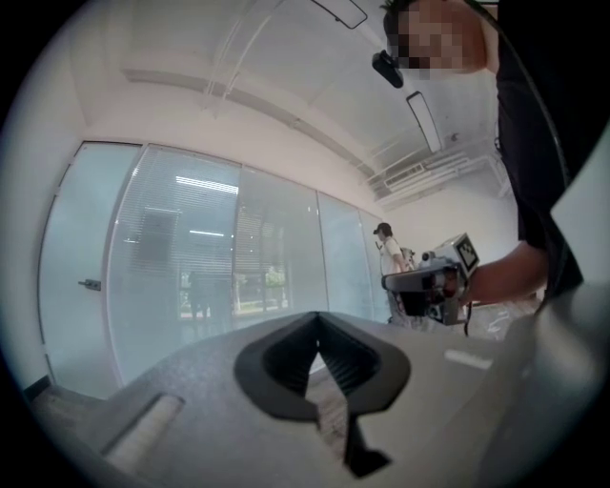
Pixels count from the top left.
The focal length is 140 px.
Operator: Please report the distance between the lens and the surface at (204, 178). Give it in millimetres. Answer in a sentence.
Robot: The z-distance from the camera to the surface at (204, 178) is 1085 millimetres.
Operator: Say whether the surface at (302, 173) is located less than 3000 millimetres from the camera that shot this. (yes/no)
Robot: Yes
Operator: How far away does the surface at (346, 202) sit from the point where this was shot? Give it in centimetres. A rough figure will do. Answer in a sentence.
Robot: The estimated depth of the surface at (346, 202) from the camera is 226 centimetres.
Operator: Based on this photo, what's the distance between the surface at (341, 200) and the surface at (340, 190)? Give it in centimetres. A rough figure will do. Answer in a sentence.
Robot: The direct distance between the surface at (341, 200) and the surface at (340, 190) works out to 21 centimetres.
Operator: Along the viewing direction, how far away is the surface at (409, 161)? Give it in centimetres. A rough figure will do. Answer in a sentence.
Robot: Measured from the camera, the surface at (409, 161) is 258 centimetres away.
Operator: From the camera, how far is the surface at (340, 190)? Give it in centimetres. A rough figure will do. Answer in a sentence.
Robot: The camera sees the surface at (340, 190) at a depth of 227 centimetres.
